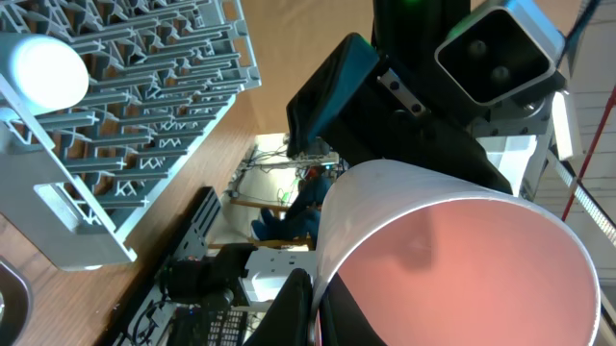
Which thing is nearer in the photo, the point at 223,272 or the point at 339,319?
the point at 339,319

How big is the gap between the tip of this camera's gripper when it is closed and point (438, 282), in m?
0.07

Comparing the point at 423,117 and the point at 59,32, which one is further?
the point at 59,32

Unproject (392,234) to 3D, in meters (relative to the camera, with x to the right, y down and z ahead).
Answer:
(0.038, 0.028, 0.146)

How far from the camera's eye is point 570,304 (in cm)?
10.0

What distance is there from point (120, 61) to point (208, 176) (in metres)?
0.29

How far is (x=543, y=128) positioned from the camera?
0.24 meters

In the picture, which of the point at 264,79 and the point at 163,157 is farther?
the point at 264,79

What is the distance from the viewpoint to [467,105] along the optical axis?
0.593ft

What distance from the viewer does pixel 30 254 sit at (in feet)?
1.05

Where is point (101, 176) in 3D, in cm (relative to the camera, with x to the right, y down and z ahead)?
(-26.8, 0.3, 39.8)

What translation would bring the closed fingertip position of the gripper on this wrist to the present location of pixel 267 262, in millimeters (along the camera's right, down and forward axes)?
(-60, 92, 344)

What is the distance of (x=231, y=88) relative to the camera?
2.162 ft

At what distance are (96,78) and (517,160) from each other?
479 millimetres

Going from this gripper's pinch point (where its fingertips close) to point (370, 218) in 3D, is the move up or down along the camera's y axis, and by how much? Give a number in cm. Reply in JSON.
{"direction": "up", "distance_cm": 2.2}

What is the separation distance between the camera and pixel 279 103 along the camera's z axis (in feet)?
2.91

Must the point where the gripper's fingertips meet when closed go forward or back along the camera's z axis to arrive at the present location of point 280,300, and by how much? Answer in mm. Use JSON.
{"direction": "back", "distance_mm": 22}

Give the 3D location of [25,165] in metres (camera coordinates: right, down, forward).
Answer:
(-0.236, -0.007, 0.257)

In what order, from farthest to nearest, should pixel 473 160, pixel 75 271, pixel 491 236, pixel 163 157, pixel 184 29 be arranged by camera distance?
pixel 184 29 → pixel 163 157 → pixel 75 271 → pixel 473 160 → pixel 491 236

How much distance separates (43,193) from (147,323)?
25.6 centimetres

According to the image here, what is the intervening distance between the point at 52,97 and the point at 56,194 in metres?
0.09

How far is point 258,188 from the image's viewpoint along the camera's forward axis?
297.4cm

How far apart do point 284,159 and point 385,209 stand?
299.6 centimetres

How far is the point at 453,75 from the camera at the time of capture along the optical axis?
6.79 inches

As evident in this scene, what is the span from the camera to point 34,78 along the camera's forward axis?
0.24 meters

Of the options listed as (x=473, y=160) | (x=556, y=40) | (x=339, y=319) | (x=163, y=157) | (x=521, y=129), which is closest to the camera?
(x=339, y=319)

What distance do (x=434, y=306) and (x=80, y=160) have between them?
0.37 meters
